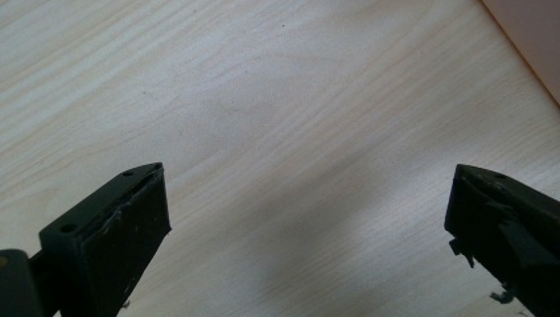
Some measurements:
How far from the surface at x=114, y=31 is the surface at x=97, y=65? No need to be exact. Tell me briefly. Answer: Around 0.02 meters, point to point.
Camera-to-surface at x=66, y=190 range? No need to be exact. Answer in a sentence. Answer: I'd say 0.15 meters.
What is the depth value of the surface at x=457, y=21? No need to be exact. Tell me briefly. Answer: 0.13 meters from the camera.
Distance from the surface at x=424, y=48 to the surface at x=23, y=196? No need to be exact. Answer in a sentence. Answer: It's about 0.21 meters.
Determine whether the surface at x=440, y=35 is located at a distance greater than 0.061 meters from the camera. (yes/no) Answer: Yes.
